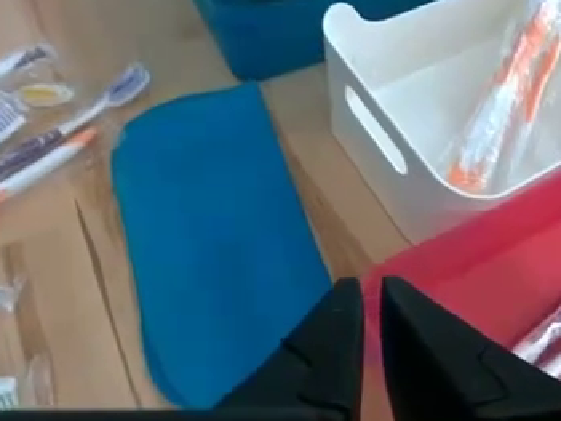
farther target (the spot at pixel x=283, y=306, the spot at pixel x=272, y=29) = The spot at pixel x=272, y=29
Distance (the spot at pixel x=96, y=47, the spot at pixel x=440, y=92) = 238mm
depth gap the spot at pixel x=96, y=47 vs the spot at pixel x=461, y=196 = 155mm
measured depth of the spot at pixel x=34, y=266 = 296mm
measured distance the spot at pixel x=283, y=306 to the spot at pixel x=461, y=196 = 111mm
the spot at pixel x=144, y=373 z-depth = 267mm
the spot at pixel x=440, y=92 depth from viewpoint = 347mm
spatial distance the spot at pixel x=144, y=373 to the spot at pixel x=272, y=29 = 208mm
